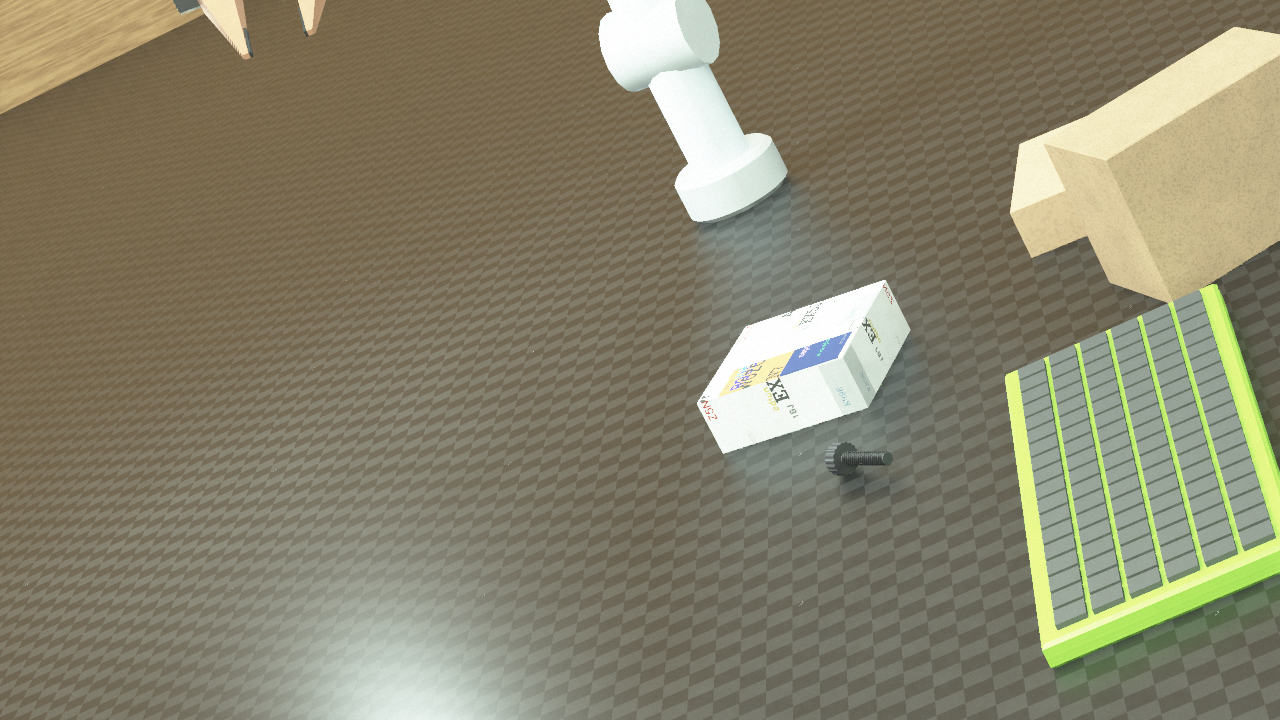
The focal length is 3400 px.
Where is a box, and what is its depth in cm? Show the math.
Position in the image: (805, 367)
Opposite edges: (697, 404), (908, 333)
Apparent size = sqrt((908 - 697)^2 + (404 - 333)^2) = 223 px
Actual size: about 14.3 cm
Distance = focal length * actual size / apparent size = 3400 * 14.3 / 223 = 218.0 cm
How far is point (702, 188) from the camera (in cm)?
251.1
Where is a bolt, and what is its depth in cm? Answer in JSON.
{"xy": [850, 458], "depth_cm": 193.7}
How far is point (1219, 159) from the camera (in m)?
1.934
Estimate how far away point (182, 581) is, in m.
2.361
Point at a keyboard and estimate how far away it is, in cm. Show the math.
Position in the image: (1142, 476)
Opposite edges: (1025, 521), (1262, 422)
Apparent size = sqrt((1262 - 1025)^2 + (521 - 422)^2) = 257 px
Actual size: about 13.0 cm
Distance = focal length * actual size / apparent size = 3400 * 13.0 / 257 = 172.0 cm
